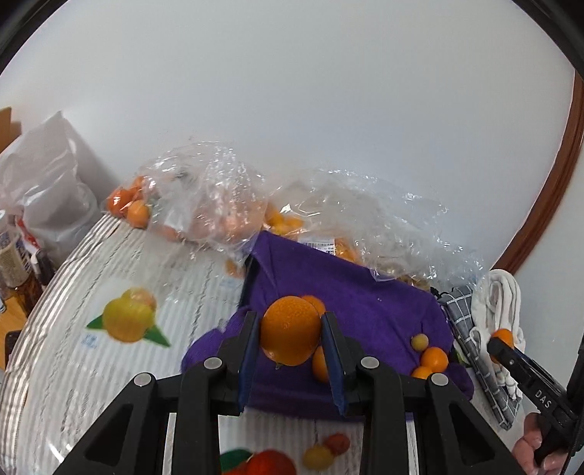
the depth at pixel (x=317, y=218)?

approx. 339 mm

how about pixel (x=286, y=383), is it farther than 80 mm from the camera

yes

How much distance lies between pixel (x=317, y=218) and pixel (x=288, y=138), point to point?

approx. 137 mm

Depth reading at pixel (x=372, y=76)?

approx. 295 mm

